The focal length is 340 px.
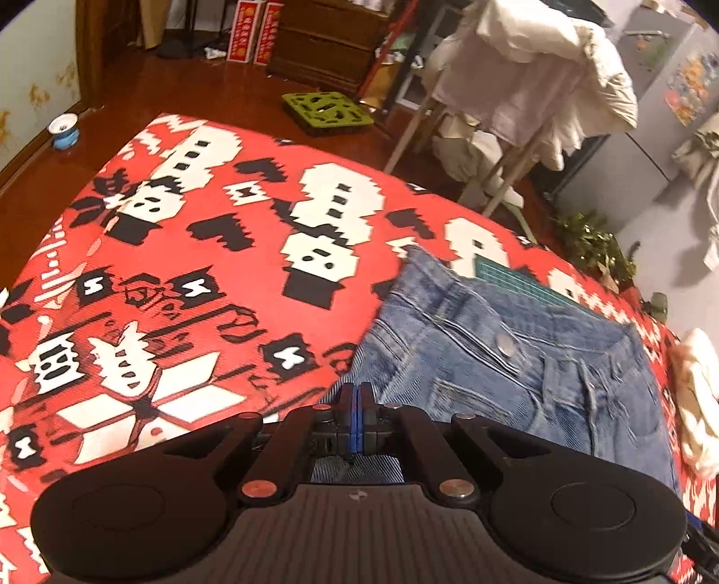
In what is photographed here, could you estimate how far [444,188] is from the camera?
1210 millimetres

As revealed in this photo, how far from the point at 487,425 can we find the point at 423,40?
1577 millimetres

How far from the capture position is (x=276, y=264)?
0.677 feet

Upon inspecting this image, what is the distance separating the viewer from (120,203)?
18.6cm

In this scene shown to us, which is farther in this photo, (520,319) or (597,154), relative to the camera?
(597,154)

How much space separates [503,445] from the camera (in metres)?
0.079

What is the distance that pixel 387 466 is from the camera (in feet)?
0.504

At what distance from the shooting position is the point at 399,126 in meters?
1.372

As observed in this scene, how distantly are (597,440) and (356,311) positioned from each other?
21.6cm

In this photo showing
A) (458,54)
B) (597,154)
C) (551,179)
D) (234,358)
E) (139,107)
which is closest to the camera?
(234,358)

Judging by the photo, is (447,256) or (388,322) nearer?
(388,322)

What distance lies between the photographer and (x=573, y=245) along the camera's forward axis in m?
1.307

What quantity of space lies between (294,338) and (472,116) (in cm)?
87.3

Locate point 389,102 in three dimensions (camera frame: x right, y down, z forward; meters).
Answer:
(0.141, -0.980, 1.328)

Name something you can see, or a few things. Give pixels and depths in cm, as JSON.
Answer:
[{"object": "red patterned spread", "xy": [179, 270], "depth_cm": 18.1}]

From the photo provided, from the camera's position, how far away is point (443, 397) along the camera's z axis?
0.185 m

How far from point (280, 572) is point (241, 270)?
181mm

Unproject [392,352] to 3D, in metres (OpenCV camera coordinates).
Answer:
(0.019, 0.022, 0.189)
